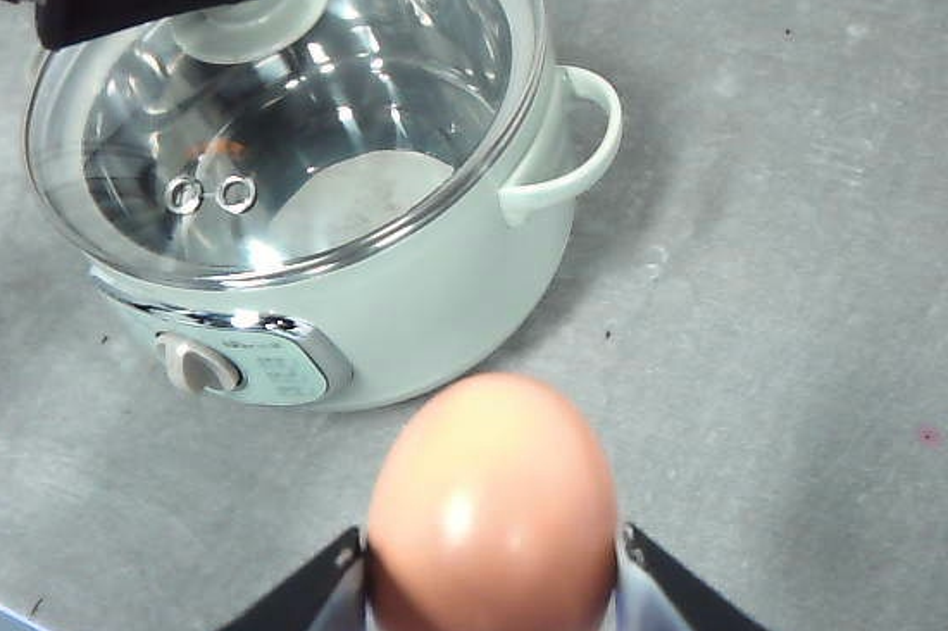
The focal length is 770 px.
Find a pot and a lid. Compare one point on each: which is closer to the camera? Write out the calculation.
Pot: pixel (393, 314), depth ≈ 33.0 cm
Lid: pixel (324, 124), depth ≈ 46.7 cm
Depths: 33.0 < 46.7
Closer: pot
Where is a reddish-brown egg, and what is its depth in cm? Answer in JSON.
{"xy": [488, 538], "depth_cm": 10.9}
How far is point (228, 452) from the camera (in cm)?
42.5
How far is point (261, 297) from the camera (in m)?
0.304
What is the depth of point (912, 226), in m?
0.415
